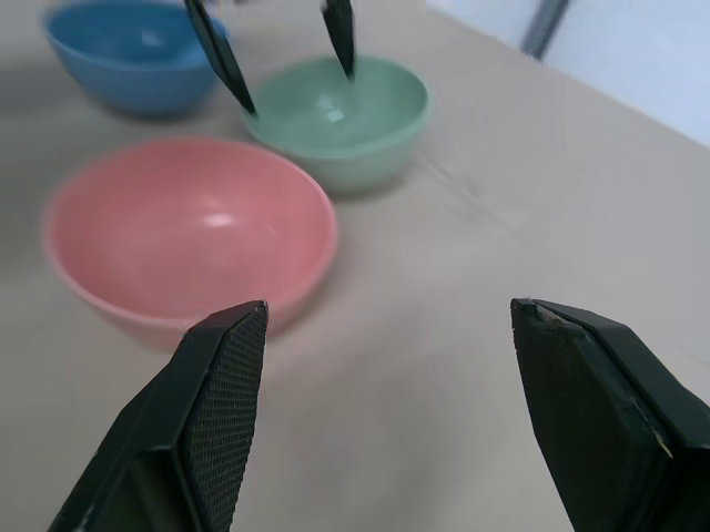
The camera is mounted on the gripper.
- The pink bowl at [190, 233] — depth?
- I'd estimate 27.6 centimetres.
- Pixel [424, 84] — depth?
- I'd estimate 33.9 centimetres.
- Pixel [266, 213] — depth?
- I'd estimate 28.6 centimetres.
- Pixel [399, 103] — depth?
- I'd estimate 36.4 centimetres.
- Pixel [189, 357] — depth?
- I'd estimate 7.0 centimetres.
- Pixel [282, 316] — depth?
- I'd estimate 21.5 centimetres.
